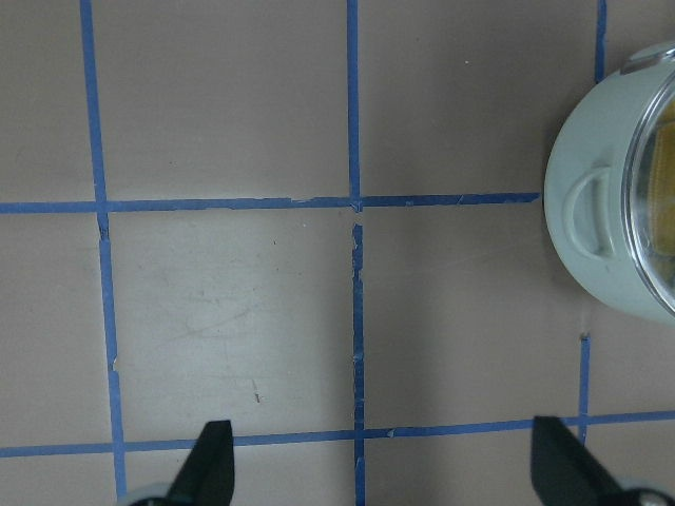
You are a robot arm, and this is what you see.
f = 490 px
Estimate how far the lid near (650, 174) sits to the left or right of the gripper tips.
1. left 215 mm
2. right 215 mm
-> 2.
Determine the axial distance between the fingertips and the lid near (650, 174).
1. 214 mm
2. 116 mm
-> 1.
